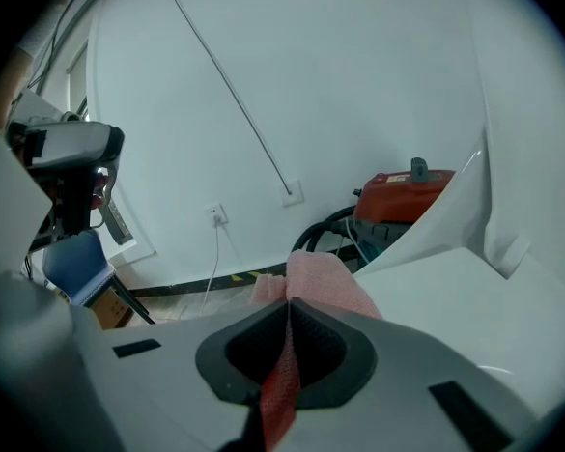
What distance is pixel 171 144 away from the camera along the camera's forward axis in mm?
513

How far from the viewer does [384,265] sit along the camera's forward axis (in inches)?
4.78

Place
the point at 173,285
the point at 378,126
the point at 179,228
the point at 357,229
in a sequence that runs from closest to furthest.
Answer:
the point at 357,229
the point at 378,126
the point at 179,228
the point at 173,285

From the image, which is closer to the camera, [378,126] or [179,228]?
[378,126]

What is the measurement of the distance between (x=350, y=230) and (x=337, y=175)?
24.4cm

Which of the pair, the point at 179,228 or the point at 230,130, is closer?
the point at 230,130

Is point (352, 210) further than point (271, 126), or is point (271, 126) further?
point (352, 210)

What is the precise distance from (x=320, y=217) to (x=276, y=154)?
317 millimetres

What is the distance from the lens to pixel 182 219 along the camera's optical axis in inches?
25.46

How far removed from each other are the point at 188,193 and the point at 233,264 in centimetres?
40.5

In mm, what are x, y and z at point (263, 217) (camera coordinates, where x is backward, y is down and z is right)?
(-627, -35, -84)

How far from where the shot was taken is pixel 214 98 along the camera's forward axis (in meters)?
0.440

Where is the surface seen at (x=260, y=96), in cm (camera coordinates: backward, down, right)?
(-43.9, -48.4, -8.7)

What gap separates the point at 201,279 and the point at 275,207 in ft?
2.078

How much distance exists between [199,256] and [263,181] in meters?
0.526

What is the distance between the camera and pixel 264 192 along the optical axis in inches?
23.05

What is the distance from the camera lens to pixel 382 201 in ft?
0.948

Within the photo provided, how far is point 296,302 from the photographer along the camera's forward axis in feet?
0.307

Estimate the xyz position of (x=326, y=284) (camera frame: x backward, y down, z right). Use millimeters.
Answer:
(-108, 47, 35)

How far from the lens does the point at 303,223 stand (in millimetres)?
630

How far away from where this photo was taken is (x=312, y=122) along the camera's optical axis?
0.474 metres

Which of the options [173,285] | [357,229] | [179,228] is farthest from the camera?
[173,285]

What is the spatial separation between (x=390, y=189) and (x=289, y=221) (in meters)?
0.416
